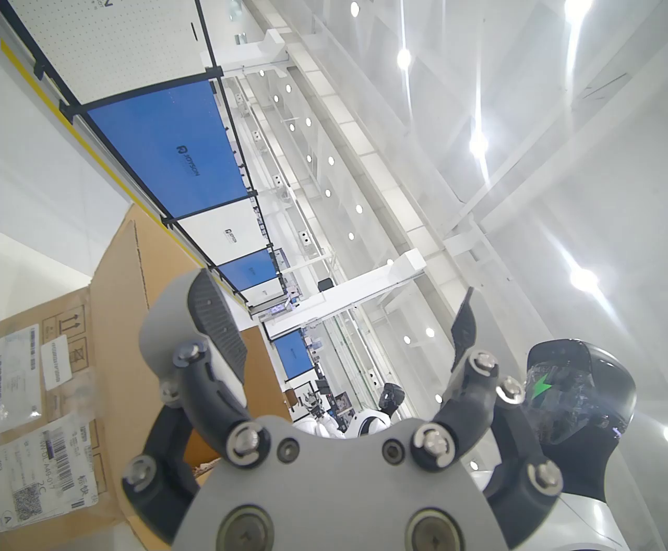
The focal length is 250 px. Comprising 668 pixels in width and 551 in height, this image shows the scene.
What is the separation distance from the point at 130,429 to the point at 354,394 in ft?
28.032

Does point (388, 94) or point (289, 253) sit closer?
point (388, 94)

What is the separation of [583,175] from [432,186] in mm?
2774

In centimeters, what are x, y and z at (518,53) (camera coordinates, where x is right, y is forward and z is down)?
(269.3, 343.7, -339.3)

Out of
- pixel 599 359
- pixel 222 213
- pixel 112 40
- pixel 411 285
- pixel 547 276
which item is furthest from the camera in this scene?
pixel 411 285

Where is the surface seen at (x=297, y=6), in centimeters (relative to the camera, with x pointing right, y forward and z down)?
(-131.7, 686.1, -805.1)

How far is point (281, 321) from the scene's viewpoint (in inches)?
253.81

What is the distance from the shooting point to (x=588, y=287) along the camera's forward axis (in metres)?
3.817

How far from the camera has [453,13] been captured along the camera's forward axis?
391.8cm

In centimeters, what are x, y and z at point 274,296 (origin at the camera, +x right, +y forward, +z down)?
(-161.8, 610.1, 48.3)

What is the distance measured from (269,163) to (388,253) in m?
5.037

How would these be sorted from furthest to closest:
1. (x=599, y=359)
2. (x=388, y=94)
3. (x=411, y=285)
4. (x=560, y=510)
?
(x=411, y=285)
(x=388, y=94)
(x=599, y=359)
(x=560, y=510)

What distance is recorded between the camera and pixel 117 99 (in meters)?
1.763

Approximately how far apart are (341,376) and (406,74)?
8.212 meters

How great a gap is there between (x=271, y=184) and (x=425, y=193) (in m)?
4.947

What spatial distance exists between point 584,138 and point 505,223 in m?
1.788

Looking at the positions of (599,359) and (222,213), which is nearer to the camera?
(599,359)

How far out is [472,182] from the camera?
4.966 metres

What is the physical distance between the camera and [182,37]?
1.624m

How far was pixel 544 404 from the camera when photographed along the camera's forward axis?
0.441 metres

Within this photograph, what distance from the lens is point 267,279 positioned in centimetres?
523.0

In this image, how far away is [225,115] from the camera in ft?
7.305

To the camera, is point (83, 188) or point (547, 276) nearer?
point (83, 188)
